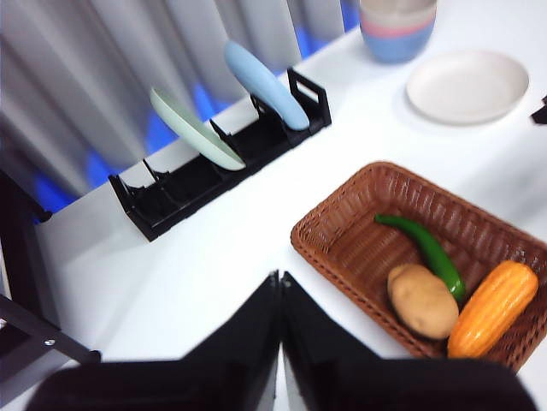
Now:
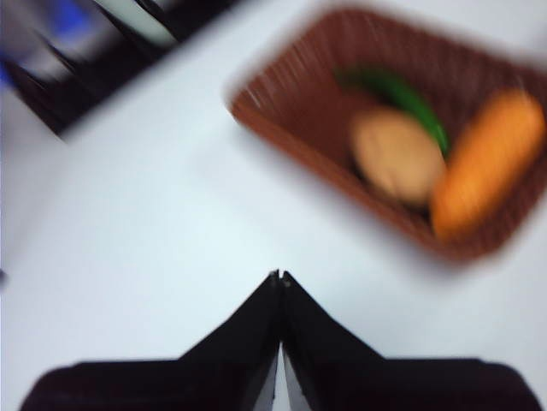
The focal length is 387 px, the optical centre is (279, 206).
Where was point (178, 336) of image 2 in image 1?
out of view
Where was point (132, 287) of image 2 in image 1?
hidden
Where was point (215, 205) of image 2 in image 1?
hidden
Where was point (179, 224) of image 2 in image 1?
hidden
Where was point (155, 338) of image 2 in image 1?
out of view
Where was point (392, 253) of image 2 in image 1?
hidden
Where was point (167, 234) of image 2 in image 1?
hidden
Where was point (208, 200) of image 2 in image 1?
hidden
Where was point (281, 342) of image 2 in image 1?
on the gripper
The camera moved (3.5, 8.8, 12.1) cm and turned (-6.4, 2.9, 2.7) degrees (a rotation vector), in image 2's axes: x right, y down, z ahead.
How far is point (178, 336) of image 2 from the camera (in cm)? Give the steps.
Match in image 1: out of view, so can't triangulate
Estimated depth: about 35.8 cm
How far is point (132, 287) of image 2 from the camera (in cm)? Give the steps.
Match in image 1: hidden, so can't triangulate
Estimated depth: about 39.7 cm
